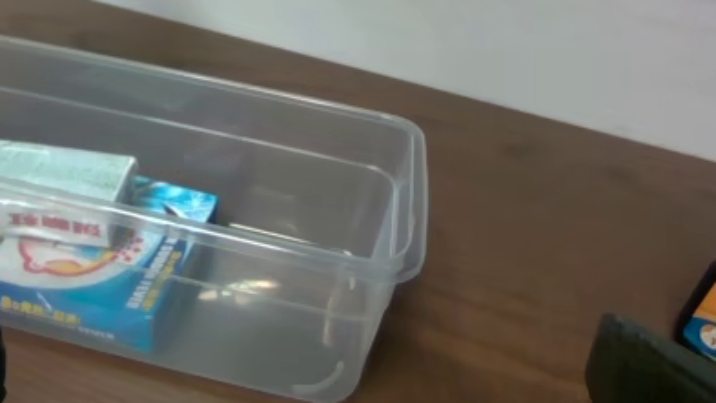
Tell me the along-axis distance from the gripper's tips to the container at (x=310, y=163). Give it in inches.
9.5 in
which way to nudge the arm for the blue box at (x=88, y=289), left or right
Left
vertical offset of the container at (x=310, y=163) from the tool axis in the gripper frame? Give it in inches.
Down by 3.4 in
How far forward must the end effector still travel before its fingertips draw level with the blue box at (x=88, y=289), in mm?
144 mm
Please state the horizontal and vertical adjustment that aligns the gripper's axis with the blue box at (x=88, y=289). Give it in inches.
Left by 3.8 in / down by 4.0 in
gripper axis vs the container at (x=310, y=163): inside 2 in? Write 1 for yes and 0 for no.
0
